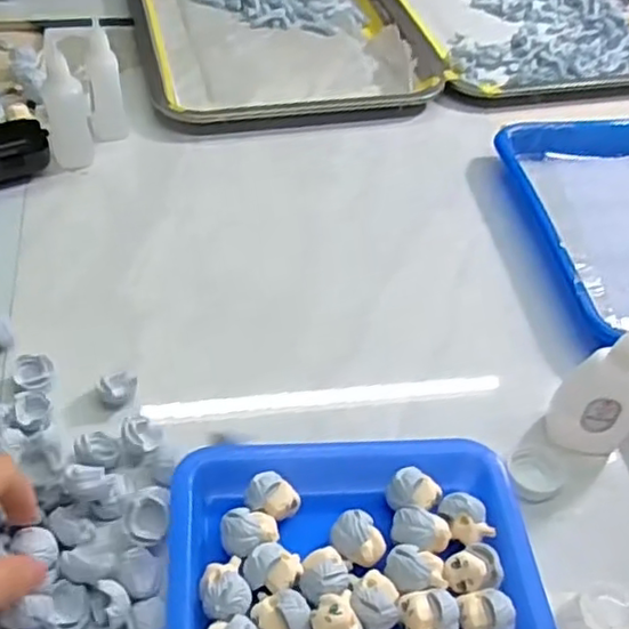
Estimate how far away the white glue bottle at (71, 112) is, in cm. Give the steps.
Opposite edges: (53, 39), (74, 170)
Physical size ≈ 10.2 cm
Size in the image = √((74 − 53)² + (170 − 39)²) = 133 px
Focal length ≈ 710 px
Depth = focal length × physical size ÷ size in the image = 710 × 10.2 ÷ 133 = 54.5 cm
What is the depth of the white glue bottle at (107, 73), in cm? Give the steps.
Opposite edges: (93, 19), (112, 141)
Physical size ≈ 10.0 cm
Size in the image = √((112 − 93)² + (141 − 19)²) = 123 px
Depth = focal length × physical size ÷ size in the image = 710 × 10.0 ÷ 123 = 57.7 cm
